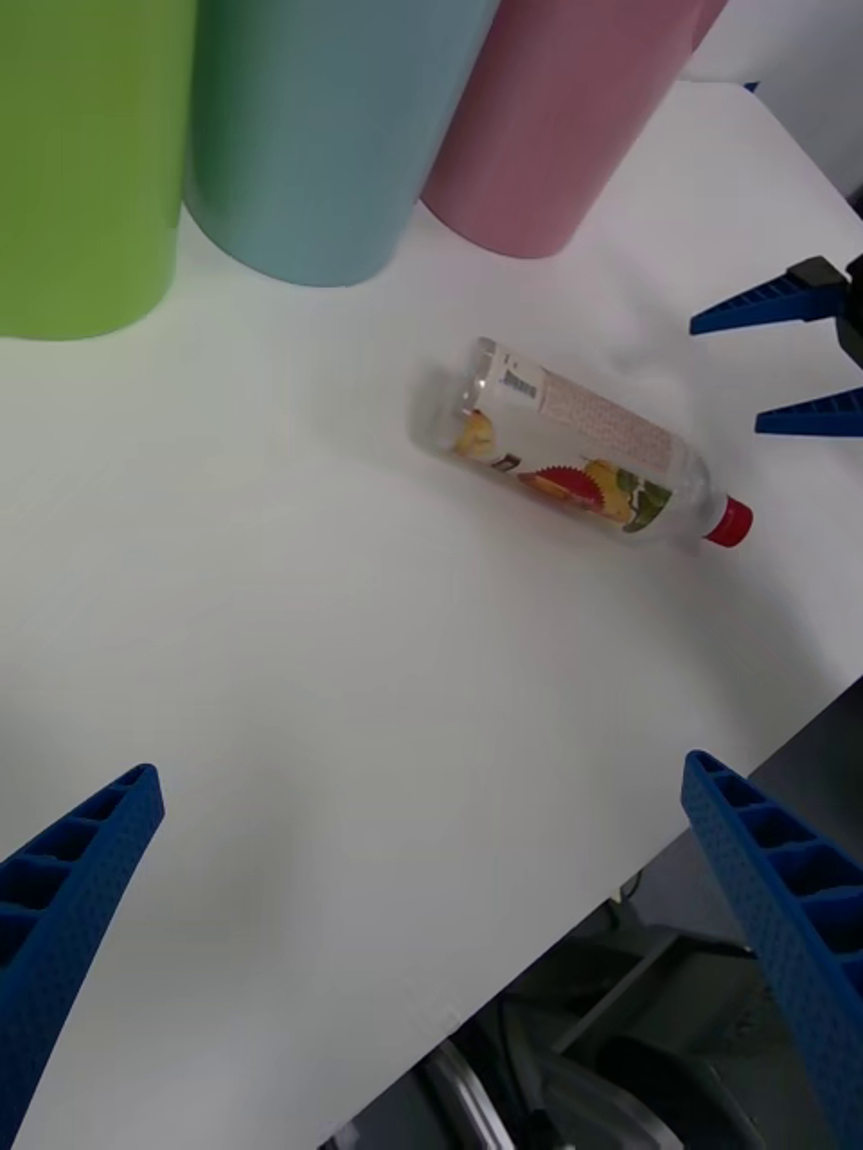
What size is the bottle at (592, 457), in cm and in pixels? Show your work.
True span ≈ 20.8 cm
Edges: (451, 387), (746, 534)
Span in pixels = √((746 − 451)² + (534 − 387)²) = 330 px
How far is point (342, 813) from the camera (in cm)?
32.9
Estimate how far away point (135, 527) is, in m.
0.351
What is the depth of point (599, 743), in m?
0.394
